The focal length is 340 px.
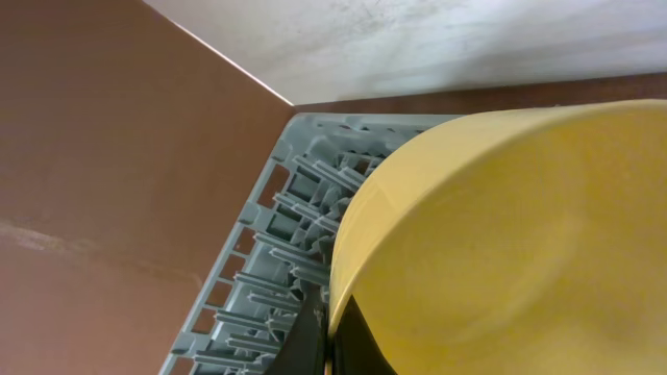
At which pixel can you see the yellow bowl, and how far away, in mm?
[500, 239], 132 mm

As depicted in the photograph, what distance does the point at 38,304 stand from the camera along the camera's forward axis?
1.789 ft

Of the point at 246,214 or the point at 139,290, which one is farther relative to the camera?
the point at 139,290

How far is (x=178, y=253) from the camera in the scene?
65.6cm

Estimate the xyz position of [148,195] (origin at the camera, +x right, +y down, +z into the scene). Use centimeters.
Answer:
(-33.9, 1.3, 61.5)

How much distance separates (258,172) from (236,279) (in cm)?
32.1

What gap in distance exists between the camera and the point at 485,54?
1.021ft

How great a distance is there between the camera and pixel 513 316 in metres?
0.138

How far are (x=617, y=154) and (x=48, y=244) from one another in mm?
714

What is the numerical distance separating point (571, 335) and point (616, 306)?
0.019 metres

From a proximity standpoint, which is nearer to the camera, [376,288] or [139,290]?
[376,288]

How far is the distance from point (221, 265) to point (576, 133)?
1.418 ft

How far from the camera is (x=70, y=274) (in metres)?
0.565

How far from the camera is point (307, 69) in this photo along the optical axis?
534 mm

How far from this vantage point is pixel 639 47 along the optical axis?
0.767 feet

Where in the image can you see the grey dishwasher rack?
[261,239]

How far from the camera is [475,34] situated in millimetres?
296

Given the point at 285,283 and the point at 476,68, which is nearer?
the point at 476,68

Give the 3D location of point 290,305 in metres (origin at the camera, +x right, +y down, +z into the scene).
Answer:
(-0.056, 0.149, 0.428)
